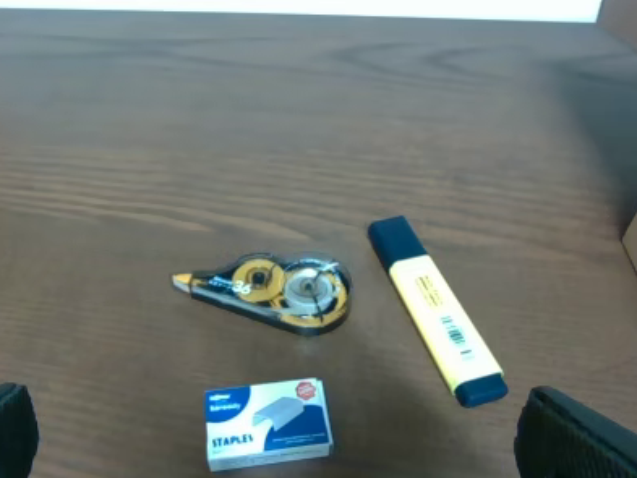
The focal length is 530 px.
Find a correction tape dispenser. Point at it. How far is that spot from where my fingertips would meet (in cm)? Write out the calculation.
Where the fingertips would meet: at (267, 415), depth ≈ 9.5 cm
Correction tape dispenser: at (276, 287), depth ≈ 28.1 cm
Ahead = object depth − fingertip depth = 28.1 − 9.5 = 18.6 cm
Right of the fingertips ≈ 0.3 cm
Down from the fingertips ≈ -0.3 cm
Distance = √(ahead² + right² + down²) = √(18.6² + 0.3² + (-0.3)²) = 18.6 cm
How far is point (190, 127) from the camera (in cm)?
42.0
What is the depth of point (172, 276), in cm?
30.5
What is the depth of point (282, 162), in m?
0.381
